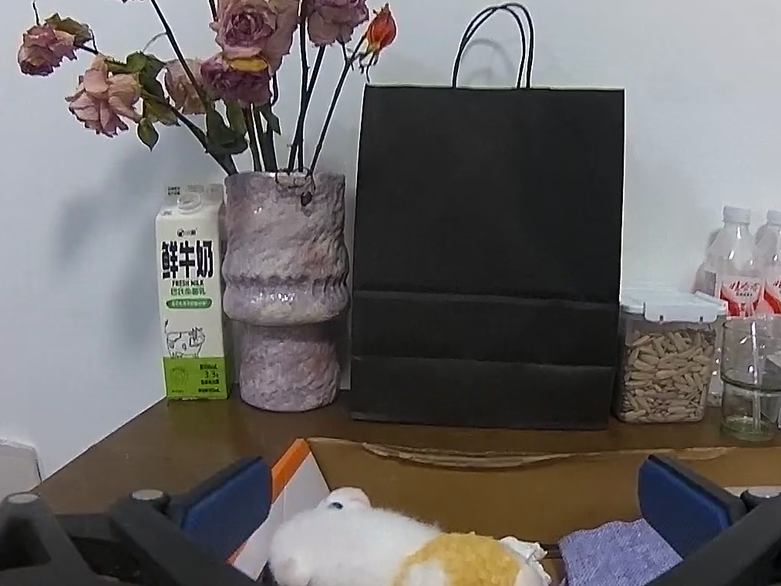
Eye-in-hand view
Would the black paper bag @ [489, 257] be too wide for fingers opened to 10 cm? Reply YES or NO. -> YES
The snack jar is fixed in place; which horizontal direction should the milk carton @ [192, 303] be shifted to reach it? -> Right
For the milk carton @ [192, 303], the stationary target, which direction must the black paper bag @ [489, 257] be moved horizontally in the image? -> Left
